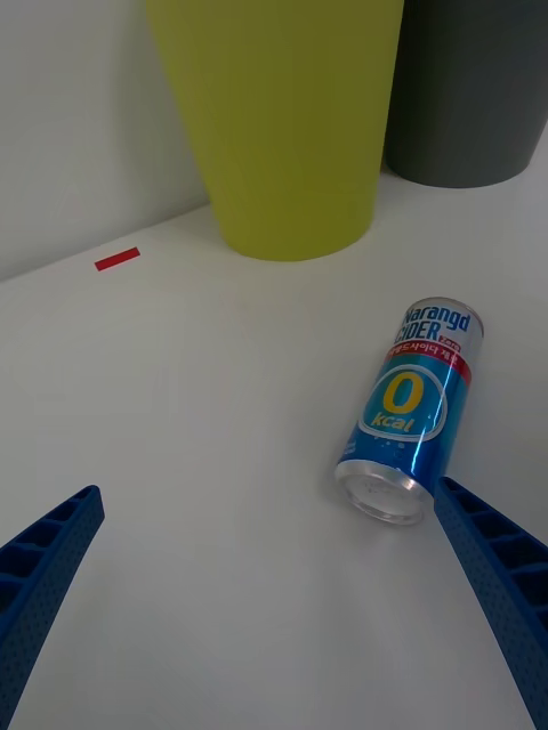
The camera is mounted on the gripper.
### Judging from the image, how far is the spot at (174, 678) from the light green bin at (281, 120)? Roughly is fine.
0.34 m

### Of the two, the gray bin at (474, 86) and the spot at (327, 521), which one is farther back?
the gray bin at (474, 86)

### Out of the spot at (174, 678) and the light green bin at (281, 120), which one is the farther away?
the light green bin at (281, 120)

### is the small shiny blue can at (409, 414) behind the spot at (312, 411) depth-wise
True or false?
false

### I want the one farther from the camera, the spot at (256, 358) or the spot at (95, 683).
the spot at (256, 358)

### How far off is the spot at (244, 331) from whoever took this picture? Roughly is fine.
0.36 m

